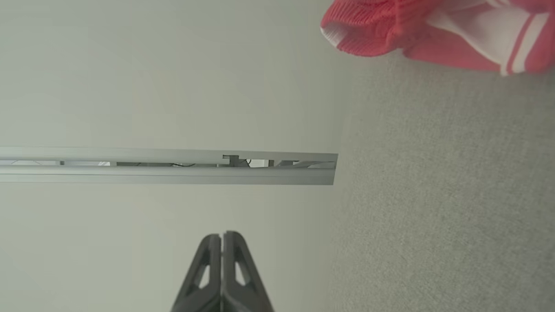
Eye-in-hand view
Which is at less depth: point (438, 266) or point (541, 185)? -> point (541, 185)
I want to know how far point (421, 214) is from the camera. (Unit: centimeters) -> 24.5
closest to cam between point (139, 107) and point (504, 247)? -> point (504, 247)
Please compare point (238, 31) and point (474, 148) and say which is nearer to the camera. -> point (474, 148)
